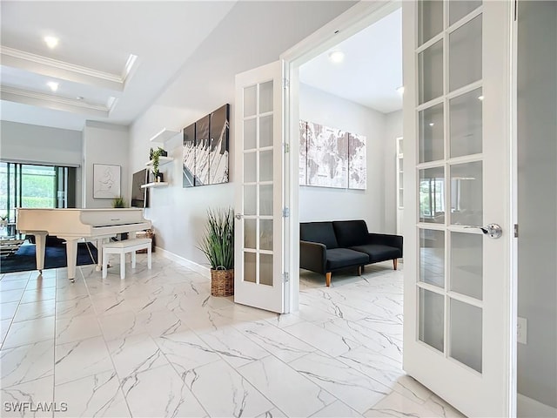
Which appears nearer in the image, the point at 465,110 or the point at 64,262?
the point at 465,110

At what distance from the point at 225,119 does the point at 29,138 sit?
6792mm

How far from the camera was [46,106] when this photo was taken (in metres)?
5.94

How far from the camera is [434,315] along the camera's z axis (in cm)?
152

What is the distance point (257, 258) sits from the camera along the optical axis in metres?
2.74

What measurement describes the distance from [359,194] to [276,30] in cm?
335

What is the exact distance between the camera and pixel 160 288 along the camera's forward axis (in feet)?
10.8

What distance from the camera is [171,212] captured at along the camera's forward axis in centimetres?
501

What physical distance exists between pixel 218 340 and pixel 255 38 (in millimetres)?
2850

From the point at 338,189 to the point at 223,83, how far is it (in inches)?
102

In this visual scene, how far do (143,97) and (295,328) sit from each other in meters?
5.35

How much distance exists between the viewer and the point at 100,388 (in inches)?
58.3

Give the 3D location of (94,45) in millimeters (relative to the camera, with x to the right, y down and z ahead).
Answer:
(-2653, -2352, 4086)

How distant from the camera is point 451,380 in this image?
4.48 ft

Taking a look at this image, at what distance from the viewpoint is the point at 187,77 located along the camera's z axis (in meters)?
4.24

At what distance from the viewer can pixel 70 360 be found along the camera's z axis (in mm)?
1753

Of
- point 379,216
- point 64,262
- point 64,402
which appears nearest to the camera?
point 64,402

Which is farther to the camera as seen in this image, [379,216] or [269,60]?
[379,216]

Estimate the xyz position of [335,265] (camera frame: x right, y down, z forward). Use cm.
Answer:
(70, 69, 350)

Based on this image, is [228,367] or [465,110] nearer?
[465,110]

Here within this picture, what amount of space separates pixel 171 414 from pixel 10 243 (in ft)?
17.7

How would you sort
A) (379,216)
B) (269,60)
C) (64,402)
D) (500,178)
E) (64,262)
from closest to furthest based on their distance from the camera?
1. (500,178)
2. (64,402)
3. (269,60)
4. (64,262)
5. (379,216)

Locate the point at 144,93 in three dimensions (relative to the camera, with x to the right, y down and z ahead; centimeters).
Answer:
(-255, -220, 540)
